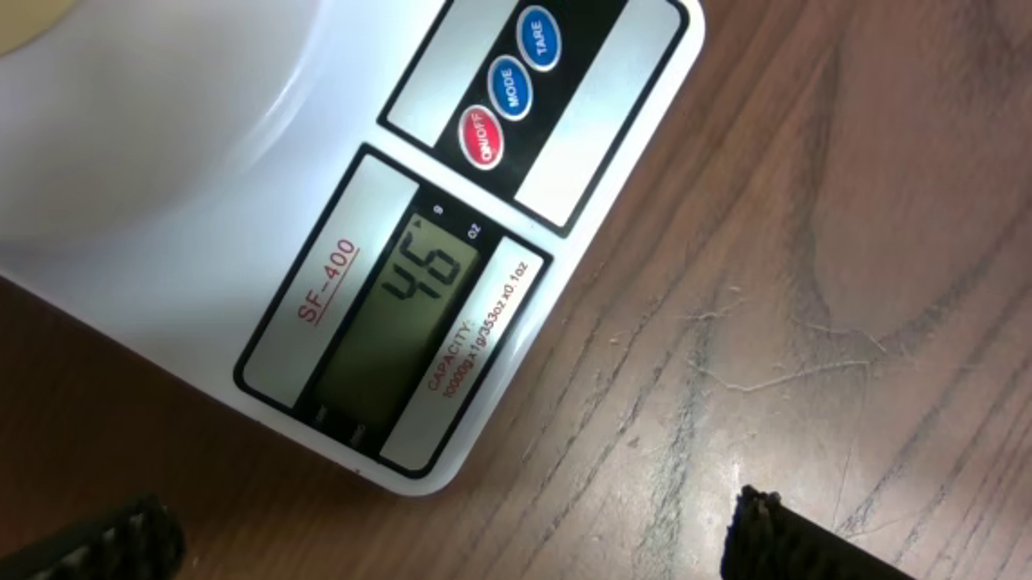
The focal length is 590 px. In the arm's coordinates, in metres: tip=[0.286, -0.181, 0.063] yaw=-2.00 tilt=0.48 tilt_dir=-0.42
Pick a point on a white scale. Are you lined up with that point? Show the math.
White scale: pixel (335, 280)
Spot straight below the gripper: (453, 462)
Offset right in the image ≈ -0.030 m
Offset up in the image ≈ 0.046 m
Image right, in the arm's axes = (cos(yaw), sin(yaw)) = (cos(-2.00), sin(-2.00)) = (-0.416, -0.909)
Image up, in the arm's axes = (-sin(yaw), cos(yaw)) = (0.909, -0.416)
Move = offset right × image right + offset up × image up = -0.030 × (-0.416, -0.909) + 0.046 × (0.909, -0.416) = (0.054, 0.008) m
New position = tip + move = (0.286, -0.181) + (0.054, 0.008) = (0.340, -0.173) m
Length of the move = √(0.054² + 0.008²) = 0.055 m
Lined up (within 0.02 m)? 0.055 ≥ 0.02, so no
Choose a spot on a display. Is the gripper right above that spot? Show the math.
Display: pixel (367, 385)
Spot straight below the gripper: (453, 462)
Offset right in the image ≈ -0.021 m
Offset up in the image ≈ 0.020 m
Image right, in the arm's axes = (cos(yaw), sin(yaw)) = (cos(-2.00), sin(-2.00)) = (-0.416, -0.909)
Image up, in the arm's axes = (-sin(yaw), cos(yaw)) = (0.909, -0.416)
Move = offset right × image right + offset up × image up = -0.021 × (-0.416, -0.909) + 0.020 × (0.909, -0.416) = (0.027, 0.011) m
New position = tip + move = (0.286, -0.181) + (0.027, 0.011) = (0.313, -0.170) m
Length of the move = √(0.027² + 0.011²) = 0.029 m
Lined up (within 0.02 m)? 0.029 ≥ 0.02, so no
